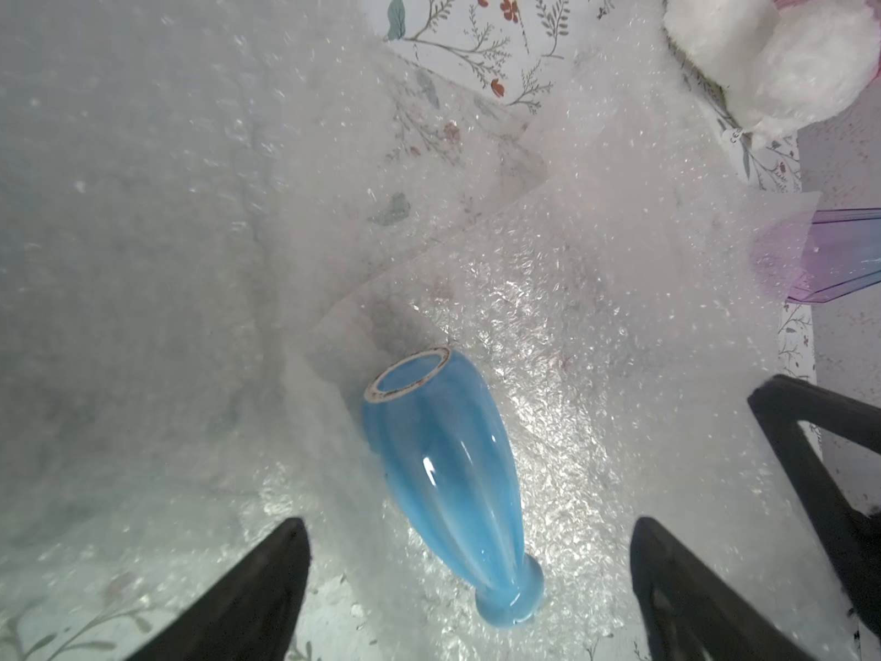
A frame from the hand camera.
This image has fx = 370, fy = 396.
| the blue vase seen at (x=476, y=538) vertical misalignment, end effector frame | down: 2.2 in |
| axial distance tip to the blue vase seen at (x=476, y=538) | 1.5 in |
